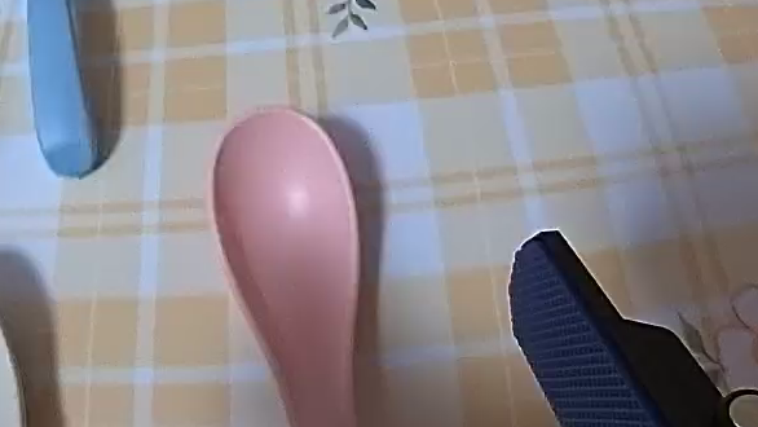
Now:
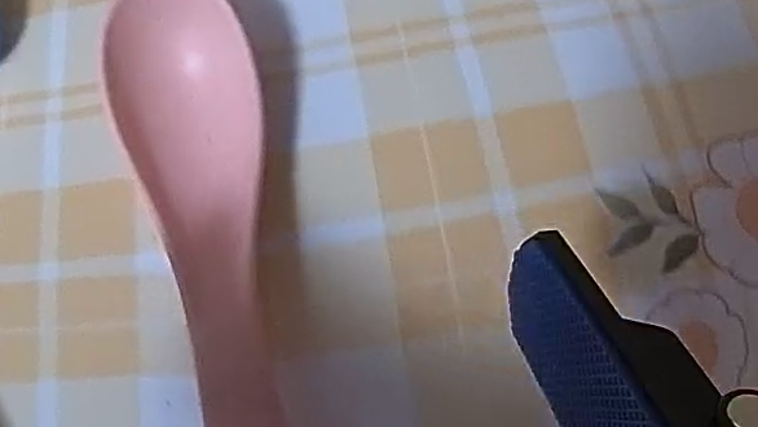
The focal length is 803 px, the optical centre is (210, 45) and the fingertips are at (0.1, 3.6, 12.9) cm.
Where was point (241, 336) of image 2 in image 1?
out of view
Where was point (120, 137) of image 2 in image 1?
[226, 259]
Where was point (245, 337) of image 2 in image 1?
out of view
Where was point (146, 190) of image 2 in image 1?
[248, 310]
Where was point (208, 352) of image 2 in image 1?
out of view
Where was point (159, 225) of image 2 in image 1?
[262, 344]
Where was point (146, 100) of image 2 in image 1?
[253, 228]
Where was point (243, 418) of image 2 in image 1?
out of view
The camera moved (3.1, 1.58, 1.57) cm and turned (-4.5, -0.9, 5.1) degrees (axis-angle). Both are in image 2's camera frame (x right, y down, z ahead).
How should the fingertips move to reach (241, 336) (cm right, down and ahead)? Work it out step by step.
In image 1: out of view, so can't triangulate
Depth ≈ 15.2 cm
Right of the camera ≈ 0.6 cm
Down from the camera ≈ 5.8 cm
Offset = (right, down, depth) − fingertips = (0.6, 5.8, 15.2) − (0.1, 3.6, 12.9) = (0.5, 2.2, 2.3) cm
If I closed now, would that point be between the fingertips? no
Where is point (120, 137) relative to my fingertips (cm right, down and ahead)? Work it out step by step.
In image 1: (226, 259)
Lens distortion: small
Corrected for the turn = (226, 259) rotated by (4.5, 0.9, -5.1) degrees = (254, 190)
Disparity in x = 254 − 120 = 134 px
Pixels from centre = 254 − 210 = 44 px
Depth = (focal length × move right − pixels from centre × move ahead) / disparity = (803 × 3.1 − 44 × 1.57) / 134 = (2489.3 − 69.08) / 134 = 2420.22 / 134 = 18.1 cm
Right of the camera = (x − centre x) × depth / focal length = (120 − 210) × 18.1 / 803 = -2.0 cm
Down from the camera = (y − centre y) × depth / focal length = (137 − 45) × 18.1 / 803 = 2.1 cm
Offset = (right, down, depth) − fingertips = (-2.0, 2.1, 18.1) − (0.1, 3.6, 12.9) = (-2.1, -1.5, 5.2) cm
If I closed now, would that point be between the fingertips? no
